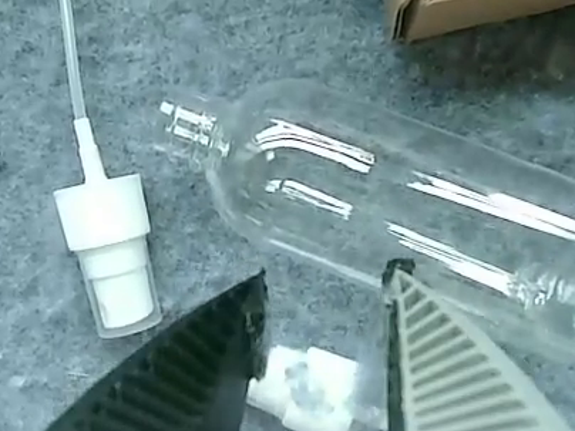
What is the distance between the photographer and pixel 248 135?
0.176 metres

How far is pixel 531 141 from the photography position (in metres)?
0.167

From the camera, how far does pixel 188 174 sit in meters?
0.179

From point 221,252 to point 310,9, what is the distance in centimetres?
7.1

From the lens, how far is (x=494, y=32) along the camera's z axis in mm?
166

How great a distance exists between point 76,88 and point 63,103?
0.011m

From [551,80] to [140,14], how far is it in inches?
4.38

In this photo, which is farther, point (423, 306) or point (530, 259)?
point (530, 259)

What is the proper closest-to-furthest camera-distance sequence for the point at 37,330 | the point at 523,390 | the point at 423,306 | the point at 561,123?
the point at 523,390, the point at 423,306, the point at 561,123, the point at 37,330

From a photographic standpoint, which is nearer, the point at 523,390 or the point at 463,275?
the point at 523,390

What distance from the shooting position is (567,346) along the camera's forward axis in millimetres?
171

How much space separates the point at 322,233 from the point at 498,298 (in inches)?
1.96

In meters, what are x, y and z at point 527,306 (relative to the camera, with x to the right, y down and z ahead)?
(0.063, 0.024, 0.171)

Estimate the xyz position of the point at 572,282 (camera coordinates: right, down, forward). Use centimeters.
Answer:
(7.5, 1.7, 16.9)

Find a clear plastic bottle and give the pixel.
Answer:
(427,218)

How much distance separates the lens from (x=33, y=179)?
0.605 feet

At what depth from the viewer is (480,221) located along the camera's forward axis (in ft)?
0.559

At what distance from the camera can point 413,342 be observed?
0.112 metres
